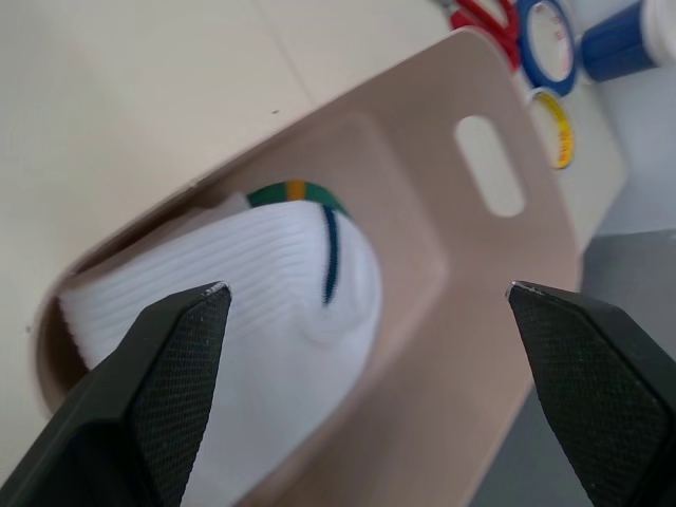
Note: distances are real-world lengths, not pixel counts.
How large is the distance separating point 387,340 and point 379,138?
0.136 m

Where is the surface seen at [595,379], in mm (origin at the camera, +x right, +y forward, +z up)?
(44, 71, -22)

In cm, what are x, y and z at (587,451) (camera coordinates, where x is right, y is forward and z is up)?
(4.4, 7.2, -3.5)

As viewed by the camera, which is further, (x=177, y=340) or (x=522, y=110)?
(x=522, y=110)

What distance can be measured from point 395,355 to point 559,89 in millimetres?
346

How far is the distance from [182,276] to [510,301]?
111 millimetres

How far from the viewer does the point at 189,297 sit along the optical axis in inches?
3.33

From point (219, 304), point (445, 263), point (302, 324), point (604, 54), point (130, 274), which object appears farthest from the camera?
point (604, 54)

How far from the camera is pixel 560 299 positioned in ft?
0.267

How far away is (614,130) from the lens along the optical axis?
20.84 inches

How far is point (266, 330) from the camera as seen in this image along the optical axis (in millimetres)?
171

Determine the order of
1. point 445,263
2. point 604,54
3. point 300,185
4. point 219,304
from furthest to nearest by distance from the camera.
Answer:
1. point 604,54
2. point 445,263
3. point 300,185
4. point 219,304

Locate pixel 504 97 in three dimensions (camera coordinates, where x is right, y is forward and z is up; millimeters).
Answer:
(85, 211, 80)

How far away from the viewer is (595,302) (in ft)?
0.255

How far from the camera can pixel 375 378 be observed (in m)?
0.264

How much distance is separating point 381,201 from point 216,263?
0.498 feet

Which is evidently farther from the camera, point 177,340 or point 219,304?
point 219,304

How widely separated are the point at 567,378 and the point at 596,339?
12 mm

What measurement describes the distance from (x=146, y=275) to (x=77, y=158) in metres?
0.077

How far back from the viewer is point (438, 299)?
300 mm

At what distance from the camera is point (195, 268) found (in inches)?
6.03

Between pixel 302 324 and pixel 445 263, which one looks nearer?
pixel 302 324

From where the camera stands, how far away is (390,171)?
0.284m
